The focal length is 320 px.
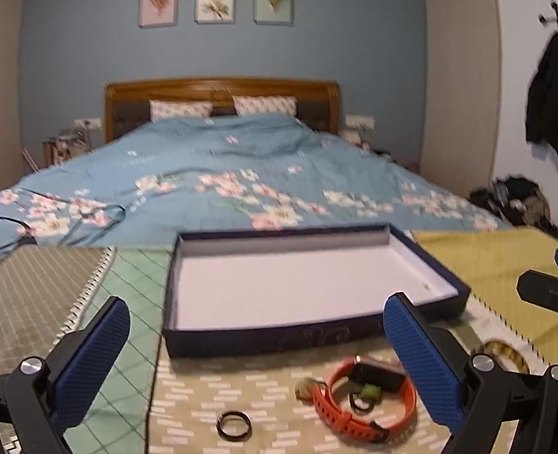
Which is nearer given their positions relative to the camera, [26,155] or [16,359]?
[16,359]

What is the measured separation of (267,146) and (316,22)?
125.0 centimetres

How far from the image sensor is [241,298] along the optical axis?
1.043 feet

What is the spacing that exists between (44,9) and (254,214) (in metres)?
2.828

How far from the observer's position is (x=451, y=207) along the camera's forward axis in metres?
0.917

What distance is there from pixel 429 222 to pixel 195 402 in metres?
0.757

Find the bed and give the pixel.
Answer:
[227, 175]

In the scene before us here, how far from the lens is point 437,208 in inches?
35.28

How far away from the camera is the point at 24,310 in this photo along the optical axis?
0.240 meters

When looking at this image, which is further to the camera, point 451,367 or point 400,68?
point 400,68

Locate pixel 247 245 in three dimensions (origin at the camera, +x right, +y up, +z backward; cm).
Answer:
(-3.9, -2.3, -40.4)

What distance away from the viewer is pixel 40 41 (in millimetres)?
1766

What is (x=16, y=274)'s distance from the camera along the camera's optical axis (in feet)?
0.962

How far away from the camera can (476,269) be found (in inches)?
14.93

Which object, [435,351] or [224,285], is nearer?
[435,351]

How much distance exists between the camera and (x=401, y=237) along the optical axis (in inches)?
16.44

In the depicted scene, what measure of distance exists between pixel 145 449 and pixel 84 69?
2.715 meters

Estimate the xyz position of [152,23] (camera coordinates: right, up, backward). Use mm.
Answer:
(-950, 1555, -1924)
